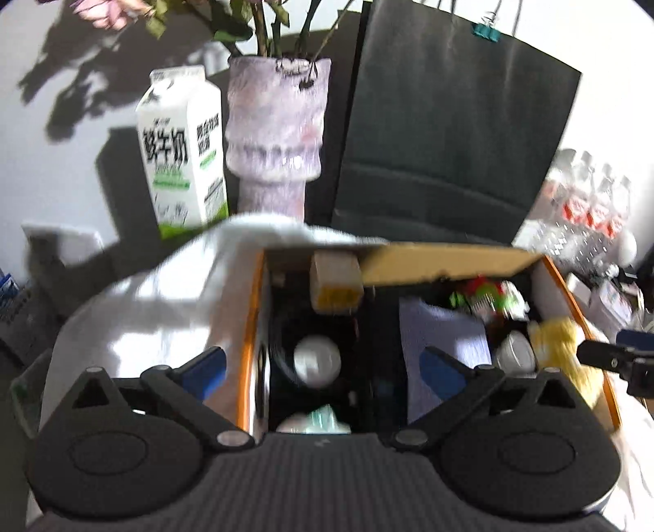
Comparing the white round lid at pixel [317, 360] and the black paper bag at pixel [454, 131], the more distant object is the black paper bag.
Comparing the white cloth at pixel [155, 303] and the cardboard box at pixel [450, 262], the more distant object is the cardboard box.
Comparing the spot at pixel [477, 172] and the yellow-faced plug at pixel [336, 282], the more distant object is the spot at pixel [477, 172].
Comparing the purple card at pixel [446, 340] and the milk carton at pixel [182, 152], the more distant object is the milk carton.
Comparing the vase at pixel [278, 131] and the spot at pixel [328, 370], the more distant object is the vase at pixel [278, 131].
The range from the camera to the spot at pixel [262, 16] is 8.4 inches.
